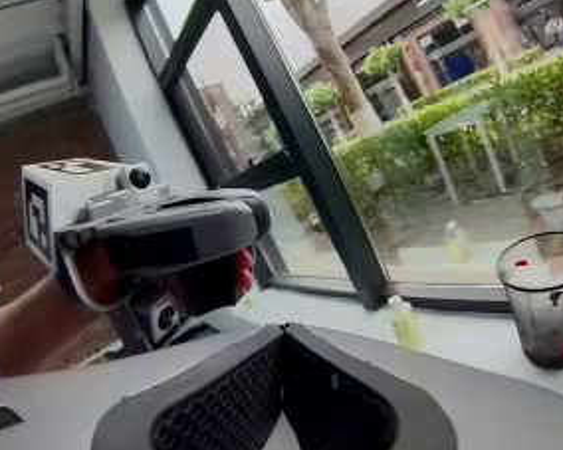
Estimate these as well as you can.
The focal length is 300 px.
**Looking at this photo, what's the depth of the spot at pixel 462,213?
1. 174.3 centimeters
2. 86.6 centimeters
3. 350.6 centimeters
4. 43.1 centimeters**
2

**Tell me by how much the spot at pixel 280,223 is farther from the camera than the spot at pixel 290,104.
1. 54.8 centimeters
2. 110.3 centimeters**
1

**What's the depth of the spot at pixel 137,80 in this frame?
1. 30.2 centimeters
2. 51.4 centimeters
3. 149.1 centimeters
4. 87.5 centimeters**
3

**How far off is the spot at pixel 443,230 from the spot at pixel 137,80?
1. 113.2 centimeters
2. 170.6 centimeters**
2

**Now find how far the spot at pixel 280,223 is from the spot at pixel 462,213.
1. 382.7 centimeters
2. 84.8 centimeters
3. 180.2 centimeters**
2

**Based on this photo, what's the distance between the spot at pixel 264,336 and the spot at pixel 290,104?
1. 94.8 centimeters
2. 143.7 centimeters**
1

**What's the camera's distance to the spot at pixel 98,252?
1. 46.9 centimeters
2. 16.9 centimeters
3. 23.8 centimeters
4. 33.4 centimeters**
2

